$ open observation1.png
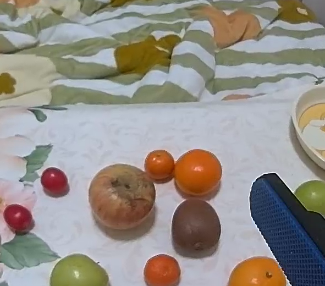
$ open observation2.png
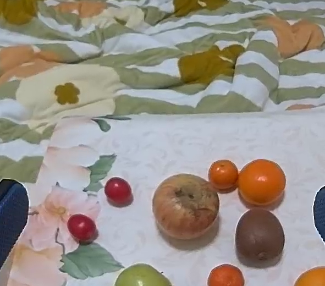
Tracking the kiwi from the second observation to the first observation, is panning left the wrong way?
no
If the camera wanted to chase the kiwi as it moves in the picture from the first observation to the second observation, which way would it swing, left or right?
right
